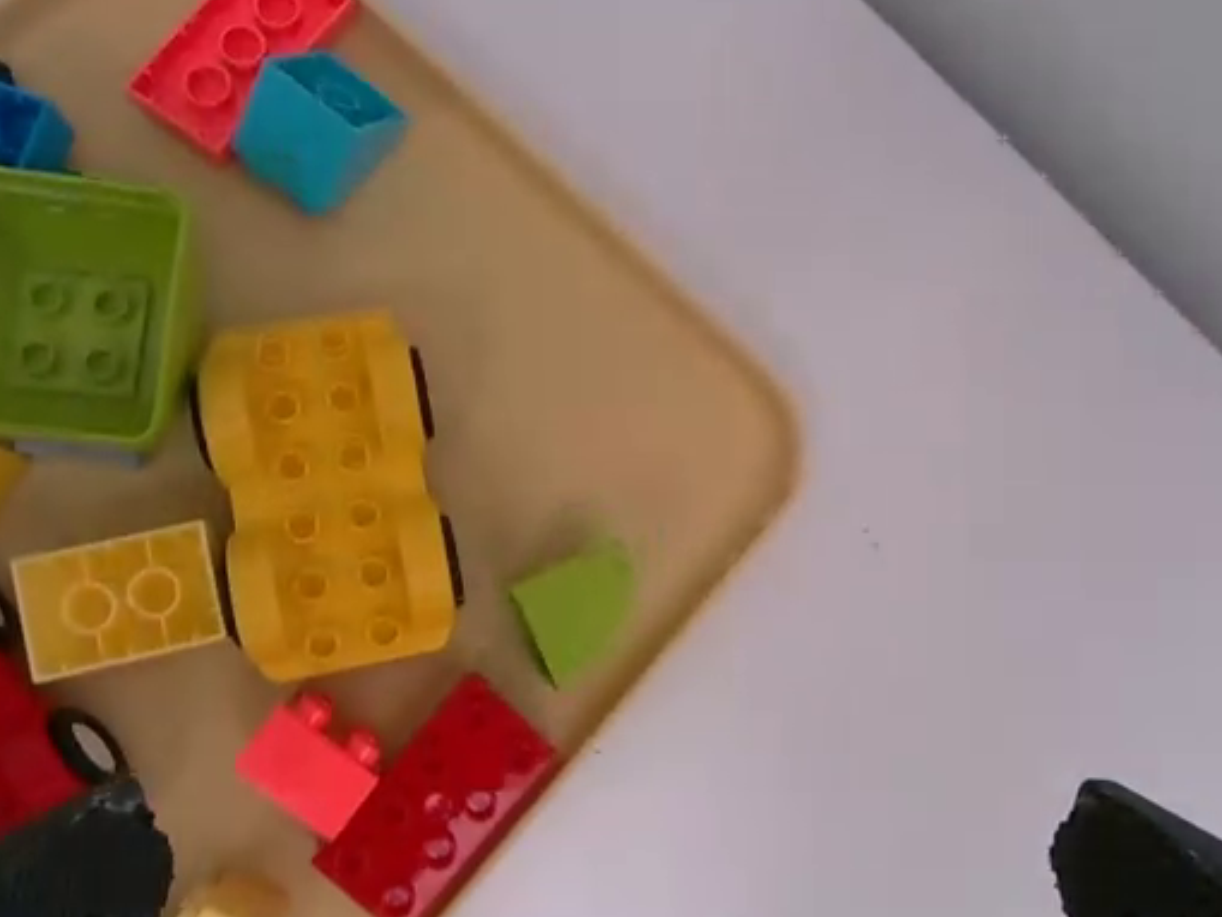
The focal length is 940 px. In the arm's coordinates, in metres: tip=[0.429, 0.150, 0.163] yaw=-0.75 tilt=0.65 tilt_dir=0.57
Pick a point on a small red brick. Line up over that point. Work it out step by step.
Small red brick: at (313, 762)
Where the gripper would land: (491, 720)
Error right in the picture ≈ -0.045 m
Error up in the picture ≈ -0.009 m
Picture right, in the arm's axes = (cos(yaw), sin(yaw)) = (cos(-0.75), sin(-0.75)) = (0.732, -0.682)
Picture up, in the arm's axes = (-sin(yaw), cos(yaw)) = (0.682, 0.732)
Move = error right × picture right + error up × picture up = -0.045 × (0.732, -0.682) + (-0.009) × (0.682, 0.732) = (-0.039, 0.024) m
Target = tip + move = (0.429, 0.150) + (-0.039, 0.024) = (0.390, 0.174) m
Length of the move = √((-0.039)² + 0.024²) = 0.046 m
Already lined up (within 0.02 m)? 0.046 ≥ 0.02, so no
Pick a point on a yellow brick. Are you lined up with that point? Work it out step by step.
Yellow brick: at (118, 603)
Where the gripper would land: (491, 720)
Error right in the picture ≈ -0.097 m
Error up in the picture ≈ 0.031 m
Picture right, in the arm's axes = (cos(yaw), sin(yaw)) = (cos(-0.75), sin(-0.75)) = (0.732, -0.682)
Picture up, in the arm's axes = (-sin(yaw), cos(yaw)) = (0.682, 0.732)
Move = error right × picture right + error up × picture up = -0.097 × (0.732, -0.682) + 0.031 × (0.682, 0.732) = (-0.050, 0.089) m
Target = tip + move = (0.429, 0.150) + (-0.050, 0.089) = (0.379, 0.239) m
Length of the move = √((-0.050)² + 0.089²) = 0.102 m
Lined up (within 0.02 m)? 0.102 ≥ 0.02, so no
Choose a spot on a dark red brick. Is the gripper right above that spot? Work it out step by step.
Dark red brick: at (438, 802)
Where the gripper would land: (491, 720)
Error right in the picture ≈ -0.014 m
Error up in the picture ≈ -0.022 m
Picture right, in the arm's axes = (cos(yaw), sin(yaw)) = (cos(-0.75), sin(-0.75)) = (0.732, -0.682)
Picture up, in the arm's axes = (-sin(yaw), cos(yaw)) = (0.682, 0.732)
Move = error right × picture right + error up × picture up = -0.014 × (0.732, -0.682) + (-0.022) × (0.682, 0.732) = (-0.025, -0.007) m
Target = tip + move = (0.429, 0.150) + (-0.025, -0.007) = (0.404, 0.143) m
Length of the move = √((-0.025)² + (-0.007)²) = 0.026 m
Lined up (within 0.02 m)? 0.026 ≥ 0.02, so no
